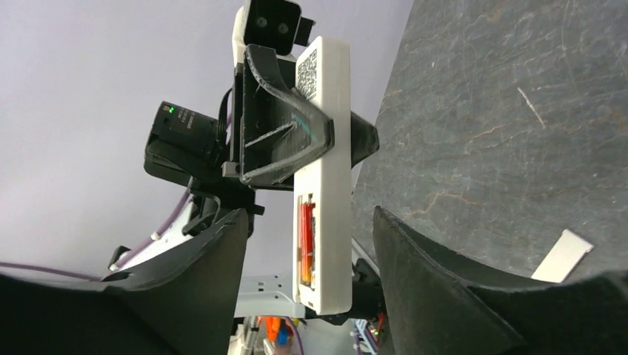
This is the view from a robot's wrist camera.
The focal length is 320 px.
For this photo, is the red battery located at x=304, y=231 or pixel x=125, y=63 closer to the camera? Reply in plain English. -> The red battery located at x=304, y=231 is the nearer one.
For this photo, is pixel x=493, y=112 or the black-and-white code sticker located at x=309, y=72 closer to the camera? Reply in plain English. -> The black-and-white code sticker located at x=309, y=72 is the nearer one.
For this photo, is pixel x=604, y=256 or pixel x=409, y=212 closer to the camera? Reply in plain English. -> Pixel x=604, y=256 is the nearer one.
